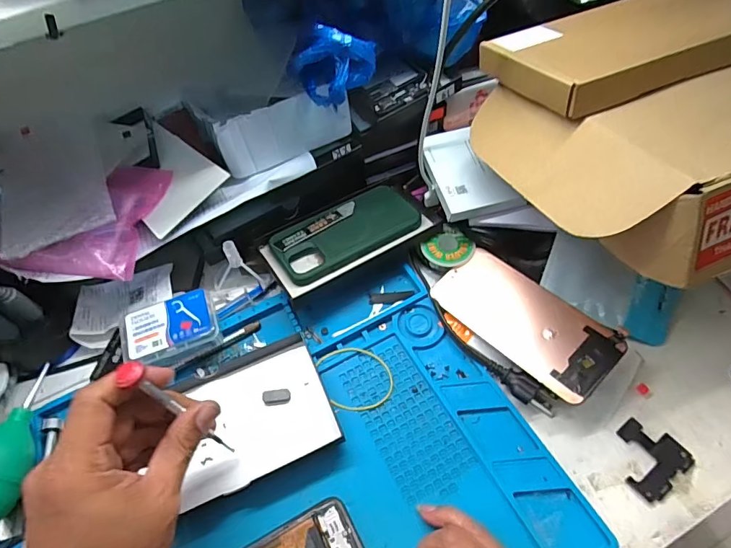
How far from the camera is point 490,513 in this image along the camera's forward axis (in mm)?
337

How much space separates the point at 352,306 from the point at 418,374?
0.308 feet

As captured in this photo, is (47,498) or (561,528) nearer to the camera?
(47,498)

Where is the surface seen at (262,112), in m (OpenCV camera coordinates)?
(-0.095, -0.149, 0.408)

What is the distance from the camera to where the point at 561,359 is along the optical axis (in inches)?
14.68

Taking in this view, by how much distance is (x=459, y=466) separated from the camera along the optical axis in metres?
0.35

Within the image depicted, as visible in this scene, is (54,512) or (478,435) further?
(478,435)

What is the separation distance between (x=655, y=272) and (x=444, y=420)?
19.2 cm

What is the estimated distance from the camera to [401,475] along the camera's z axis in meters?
0.35

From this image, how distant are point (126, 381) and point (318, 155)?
0.926 feet

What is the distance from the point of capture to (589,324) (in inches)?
15.11

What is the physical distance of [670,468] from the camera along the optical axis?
1.128ft

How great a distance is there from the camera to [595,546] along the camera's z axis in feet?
1.05

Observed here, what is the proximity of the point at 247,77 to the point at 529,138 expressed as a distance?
32.2 cm

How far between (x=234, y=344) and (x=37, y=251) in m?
0.18

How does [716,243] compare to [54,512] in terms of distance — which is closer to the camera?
[54,512]

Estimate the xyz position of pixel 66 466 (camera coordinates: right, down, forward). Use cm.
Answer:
(-15.9, 10.2, 23.3)

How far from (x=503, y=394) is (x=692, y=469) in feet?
0.47

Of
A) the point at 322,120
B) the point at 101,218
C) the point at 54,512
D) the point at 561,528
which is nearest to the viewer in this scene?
the point at 54,512

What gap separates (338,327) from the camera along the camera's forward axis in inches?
16.93

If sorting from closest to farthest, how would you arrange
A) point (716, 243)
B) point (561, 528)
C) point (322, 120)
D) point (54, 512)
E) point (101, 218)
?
1. point (54, 512)
2. point (716, 243)
3. point (561, 528)
4. point (101, 218)
5. point (322, 120)

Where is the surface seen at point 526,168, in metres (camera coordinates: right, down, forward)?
(0.128, -0.084, 0.356)

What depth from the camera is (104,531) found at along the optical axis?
230 millimetres
